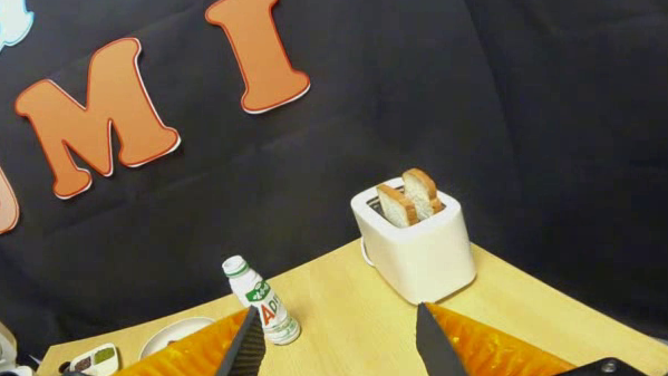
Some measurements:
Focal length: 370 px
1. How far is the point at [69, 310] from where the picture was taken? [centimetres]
77.8 cm
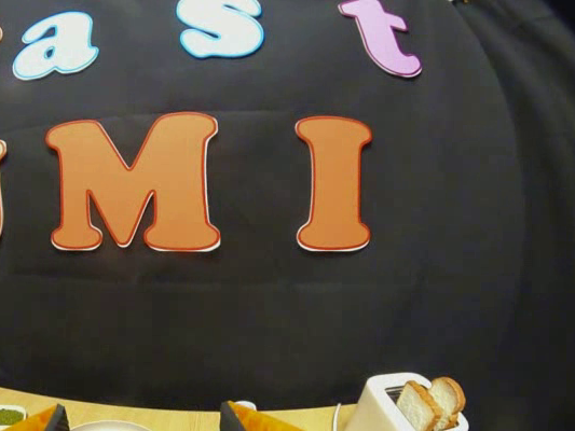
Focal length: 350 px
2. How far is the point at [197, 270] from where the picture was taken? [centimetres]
67.8 cm
